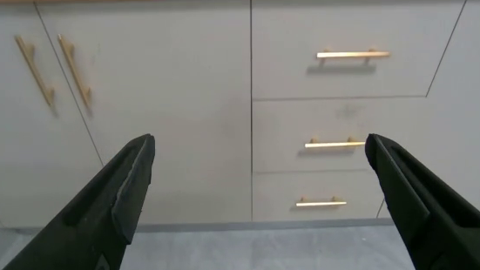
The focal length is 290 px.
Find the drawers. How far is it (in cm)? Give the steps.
Position in the image: (346, 88)
Edge pixels: (253, 48), (446, 44)
Apparent span = sqrt((446 - 253)**2 + (48 - 44)**2) = 193 px
Real span ~ 37.7 cm
Distance from the camera = focal length * real span / apparent span = 290 * 37.7 / 193 = 56.6 cm
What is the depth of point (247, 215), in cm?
84.4
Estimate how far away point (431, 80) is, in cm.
60.1
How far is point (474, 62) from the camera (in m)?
0.581
